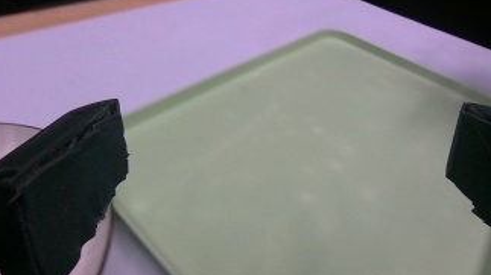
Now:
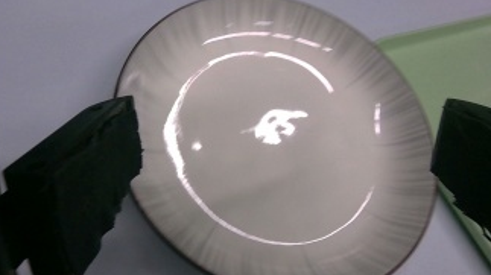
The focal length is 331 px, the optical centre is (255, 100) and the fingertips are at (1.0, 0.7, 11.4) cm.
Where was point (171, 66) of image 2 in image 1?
out of view
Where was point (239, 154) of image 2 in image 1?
out of view
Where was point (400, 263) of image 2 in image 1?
out of view
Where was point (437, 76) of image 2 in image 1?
[180, 138]
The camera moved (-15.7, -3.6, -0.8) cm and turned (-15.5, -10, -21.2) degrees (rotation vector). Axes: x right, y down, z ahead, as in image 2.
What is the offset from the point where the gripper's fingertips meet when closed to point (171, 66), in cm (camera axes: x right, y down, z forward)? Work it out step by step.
Same point in image 1: out of view, so can't triangulate
Depth by eye ≈ 20.2 cm
Right of the camera = (x - centre x) × depth / focal length = (171 - 255) × 20.2 / 331 = -5.1 cm
Down from the camera = (y - centre y) × depth / focal length = (66 - 100) × 20.2 / 331 = -2.1 cm
From the fingertips = (right, down, depth) - fingertips = (-5.1, -2.1, 20.2) - (1.0, 0.7, 11.4) = (-6.1, -2.8, 8.8) cm
Between the fingers? no
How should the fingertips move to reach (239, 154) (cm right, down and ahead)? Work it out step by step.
Same point in image 1: out of view, so can't triangulate
Depth by eye ≈ 19.2 cm
Right of the camera = (x - centre x) × depth / focal length = (239 - 255) × 19.2 / 331 = -0.9 cm
Down from the camera = (y - centre y) × depth / focal length = (154 - 100) × 19.2 / 331 = 3.1 cm
From the fingertips = (right, down, depth) - fingertips = (-0.9, 3.1, 19.2) - (1.0, 0.7, 11.4) = (-1.9, 2.4, 7.8) cm
Between the fingers? no
